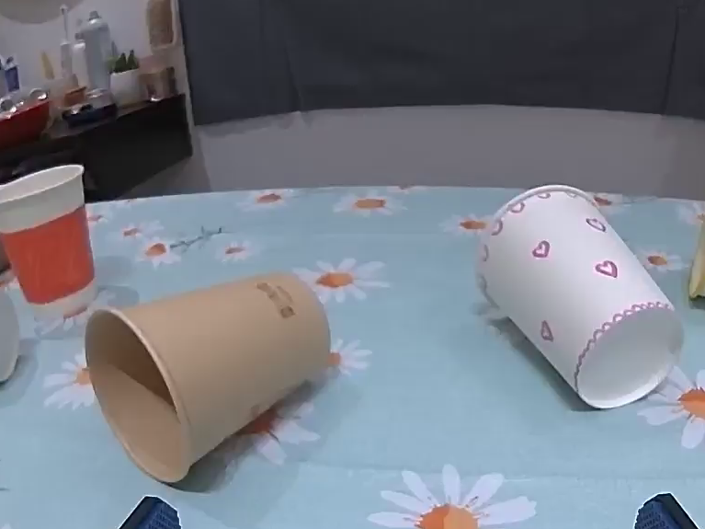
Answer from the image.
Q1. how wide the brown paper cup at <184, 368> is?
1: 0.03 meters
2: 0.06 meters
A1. 2

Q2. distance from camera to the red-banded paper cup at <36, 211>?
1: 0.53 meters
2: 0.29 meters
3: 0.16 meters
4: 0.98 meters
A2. 2

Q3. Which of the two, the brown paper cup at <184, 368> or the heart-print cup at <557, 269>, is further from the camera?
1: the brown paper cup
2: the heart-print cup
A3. 2

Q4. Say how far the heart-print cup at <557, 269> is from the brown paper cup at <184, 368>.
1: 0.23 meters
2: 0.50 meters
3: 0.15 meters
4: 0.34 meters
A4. 3

